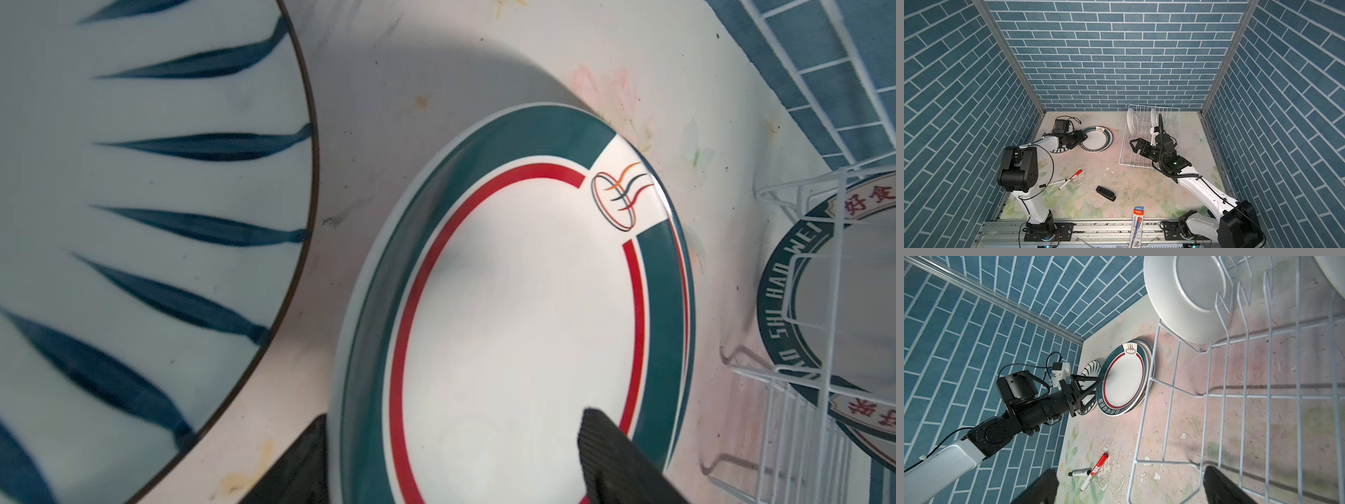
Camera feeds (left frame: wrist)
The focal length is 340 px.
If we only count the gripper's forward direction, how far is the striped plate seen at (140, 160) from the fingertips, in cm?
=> 3.5 centimetres
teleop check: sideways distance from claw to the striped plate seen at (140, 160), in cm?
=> Left 8.9 centimetres
